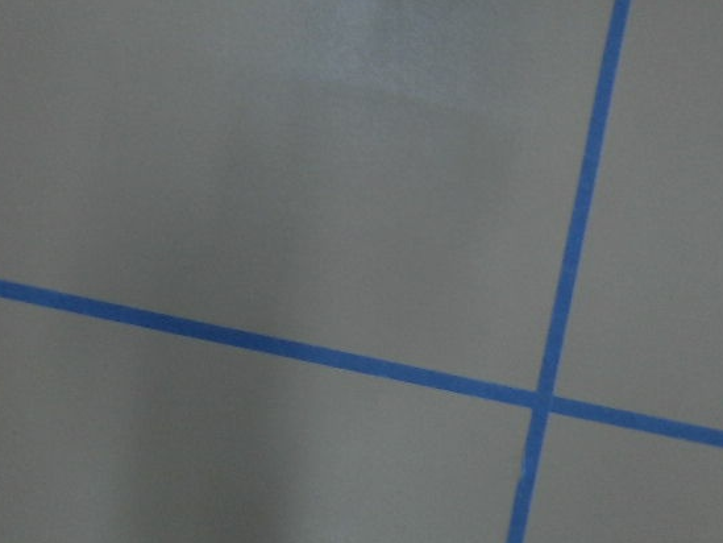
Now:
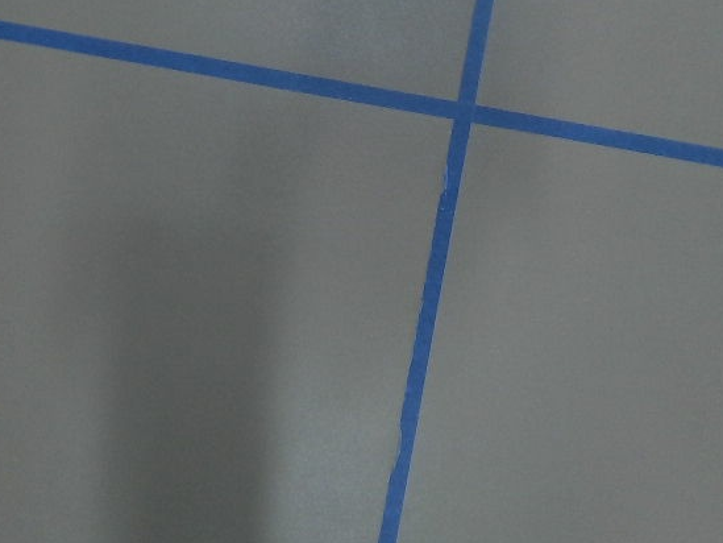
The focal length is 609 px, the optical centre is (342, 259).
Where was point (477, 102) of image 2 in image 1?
[554, 393]
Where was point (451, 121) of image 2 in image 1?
[529, 410]
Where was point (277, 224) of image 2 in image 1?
[359, 507]
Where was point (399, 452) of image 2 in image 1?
out of view
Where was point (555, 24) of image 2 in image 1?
[628, 320]
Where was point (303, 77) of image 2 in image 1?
[390, 363]
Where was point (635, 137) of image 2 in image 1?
[703, 430]
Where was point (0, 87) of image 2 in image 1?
[97, 364]
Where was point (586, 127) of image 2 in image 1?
[657, 419]
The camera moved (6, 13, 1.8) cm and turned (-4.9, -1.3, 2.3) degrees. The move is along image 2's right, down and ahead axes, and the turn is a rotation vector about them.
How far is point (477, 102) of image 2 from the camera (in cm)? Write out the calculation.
In image 1: (554, 393)
Lens distortion: small
Without the rotation = (554, 393) rotated by (4.9, 1.3, -2.3) degrees = (571, 331)
Shift in y = 331 − 102 = 229 px
Pixels from centre = 331 − 259 = 72 px
Depth = (focal length × move down − pixels from centre × move ahead) / shift = (609 × 13 − 72 × 1.8) / 229 = (7917 − 129.6) / 229 = 7787.4 / 229 = 34.0 cm
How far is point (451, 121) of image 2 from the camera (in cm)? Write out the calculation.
In image 1: (529, 410)
Lens distortion: small
Without the rotation = (529, 410) rotated by (4.9, 1.3, -2.3) degrees = (546, 349)
Shift in y = 349 − 121 = 228 px
Pixels from centre = 349 − 259 = 90 px
Depth = (focal length × move down − pixels from centre × move ahead) / shift = (609 × 13 − 90 × 1.8) / 228 = (7917 − 162) / 228 = 7755 / 228 = 34.0 cm
